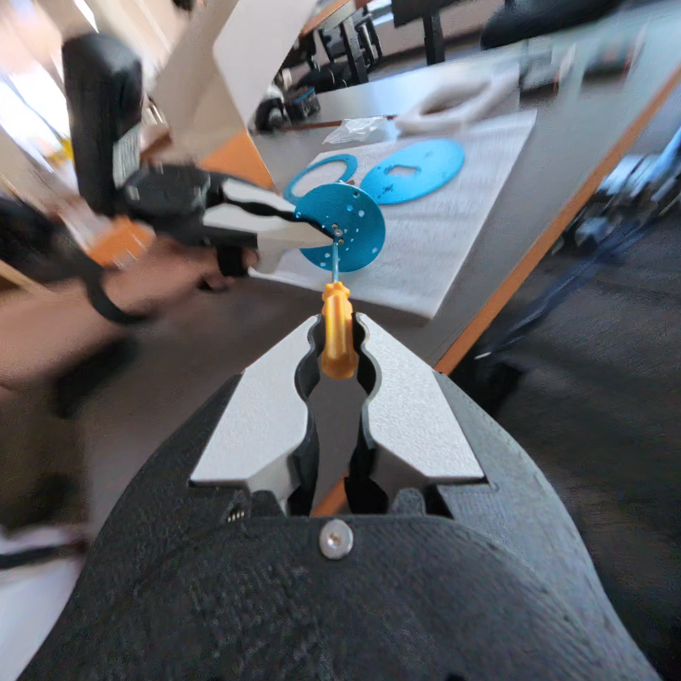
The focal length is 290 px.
(1) Out of the spot at [568, 27] and the spot at [549, 482], which one is the farther away?
Solution: the spot at [568, 27]
(2) Quick one: depth of the spot at [348, 680]? Round it. Write numbers in words.
Solution: four centimetres
(3) If I'm looking through this camera, how far away is the spot at [236, 163]? Round it. Write numbers in words.
Solution: forty-four centimetres
(4) Give an estimate of the distance between the spot at [549, 482] and the spot at [98, 458]. Round it. Write numbers in words.
Solution: eighty-eight centimetres
(5) If I'm looking through this camera, how far away is the spot at [98, 458]? Round it. Write numbers in words.
Solution: twenty-five centimetres
(6) Identify the one closer to the camera: the spot at [416, 401] or the spot at [646, 226].
Solution: the spot at [416, 401]
(7) Next, the distance between the spot at [646, 226] and the spot at [416, 401]. Round it. Write numbers in words.
Solution: one hundred forty centimetres
